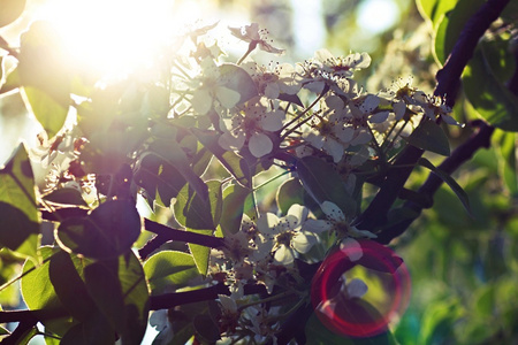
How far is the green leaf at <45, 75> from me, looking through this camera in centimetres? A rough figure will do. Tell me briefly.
The depth at the green leaf at <45, 75> is 48 cm.
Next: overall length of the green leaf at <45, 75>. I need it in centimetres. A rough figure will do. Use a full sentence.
Physically, the green leaf at <45, 75> is about 5 cm in length.
